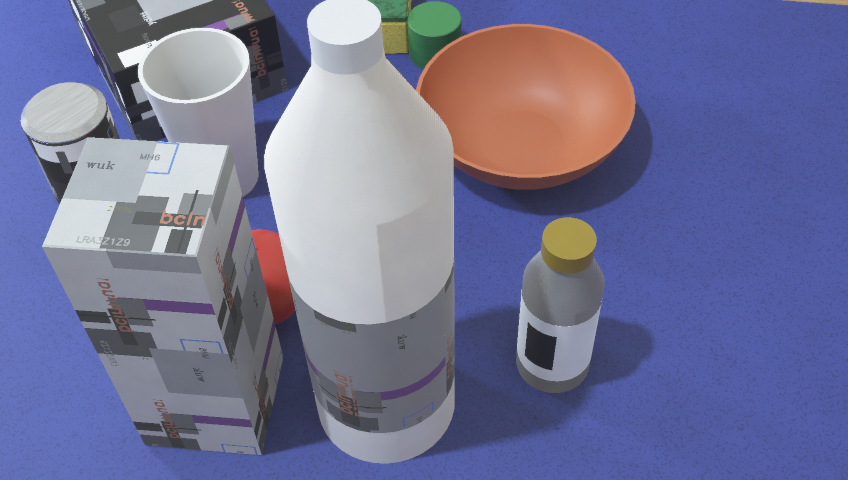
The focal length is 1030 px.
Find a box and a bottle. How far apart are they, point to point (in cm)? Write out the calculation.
Box: pixel (170, 290), depth ≈ 50.3 cm
Bottle: pixel (368, 239), depth ≈ 45.9 cm
Offset across the image ≈ 10.2 cm
Depth offset = 50.3 − 45.9 = 4.4 cm
Distance = √(offset across the image² + depth offset²) = √(10.2² + 4.4²) = 11.1 cm
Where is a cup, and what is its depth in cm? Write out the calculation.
Location: (198, 76)
Edge pixels: (157, 117), (252, 109)
Apparent span = √((252 − 157)² + (117 − 109)²) = 95 px
True span ≈ 6.4 cm
Depth = focal length × true span ÷ apparent span = 1030 × 6.4 ÷ 95 = 69.4 cm
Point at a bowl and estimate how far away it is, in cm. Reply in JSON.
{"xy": [528, 104], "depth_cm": 81.7}
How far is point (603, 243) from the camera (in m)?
0.73
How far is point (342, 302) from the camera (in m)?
0.50
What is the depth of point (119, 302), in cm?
51.7
